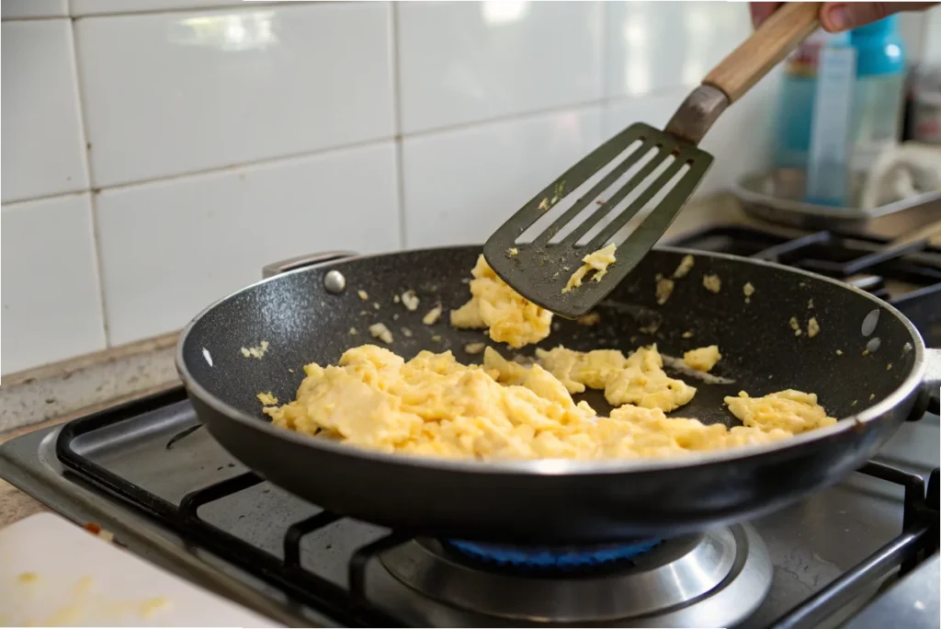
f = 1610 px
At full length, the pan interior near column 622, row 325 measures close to 318 millimetres.
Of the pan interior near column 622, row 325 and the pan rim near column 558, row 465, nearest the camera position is the pan rim.
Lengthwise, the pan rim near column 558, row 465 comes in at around 233 millimetres.
